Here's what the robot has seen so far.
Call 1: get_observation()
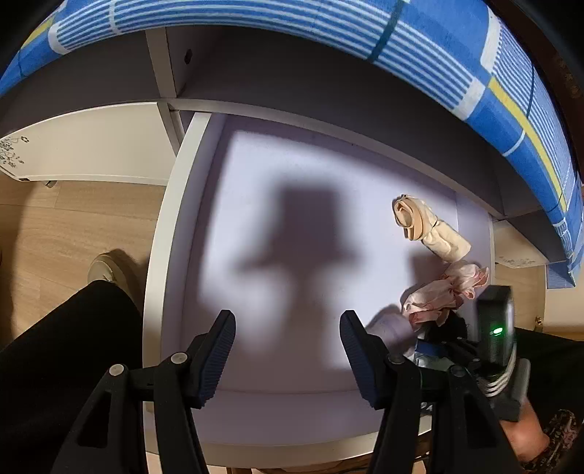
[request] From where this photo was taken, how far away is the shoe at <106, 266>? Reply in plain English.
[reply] From the lens, the shoe at <106, 266> is about 310 mm away.
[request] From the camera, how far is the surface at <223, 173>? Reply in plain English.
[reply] In this image, the depth of the surface at <223, 173> is roughly 247 mm.
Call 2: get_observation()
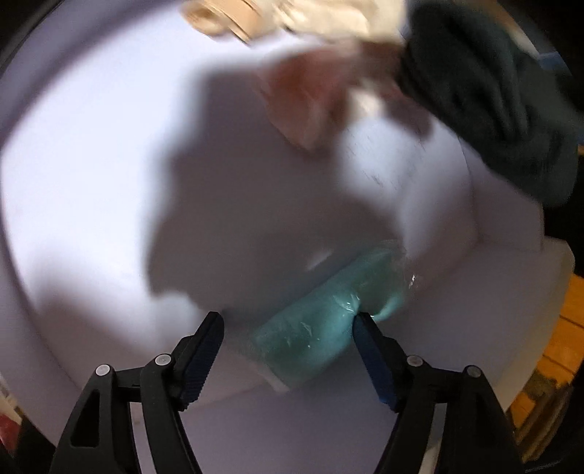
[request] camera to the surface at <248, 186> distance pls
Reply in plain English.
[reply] The surface at <248, 186> is at a depth of 111 mm.
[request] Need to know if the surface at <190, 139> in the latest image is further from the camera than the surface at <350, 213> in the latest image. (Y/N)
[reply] N
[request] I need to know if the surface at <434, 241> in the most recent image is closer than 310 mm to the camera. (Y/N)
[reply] Y
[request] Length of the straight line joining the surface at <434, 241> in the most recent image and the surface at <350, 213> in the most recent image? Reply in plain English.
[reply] A straight line from the surface at <434, 241> in the most recent image to the surface at <350, 213> in the most recent image would be 76 mm long.
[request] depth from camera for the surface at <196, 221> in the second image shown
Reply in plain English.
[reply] Seen from the camera, the surface at <196, 221> in the second image shown lies at a depth of 110 mm.
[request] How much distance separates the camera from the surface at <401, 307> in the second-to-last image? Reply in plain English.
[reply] Along the camera's viewing axis, the surface at <401, 307> in the second-to-last image is 286 mm out.
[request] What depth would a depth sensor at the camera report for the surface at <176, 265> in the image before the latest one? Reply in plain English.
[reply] The camera is separated from the surface at <176, 265> in the image before the latest one by 184 mm.
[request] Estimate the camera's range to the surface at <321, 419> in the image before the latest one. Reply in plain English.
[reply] The surface at <321, 419> in the image before the latest one sits 185 mm from the camera.
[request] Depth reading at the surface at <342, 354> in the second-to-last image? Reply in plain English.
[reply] The distance between the camera and the surface at <342, 354> in the second-to-last image comes out to 258 mm.
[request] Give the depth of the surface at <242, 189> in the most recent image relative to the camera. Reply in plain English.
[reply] The image puts the surface at <242, 189> in the most recent image at a depth of 111 mm.
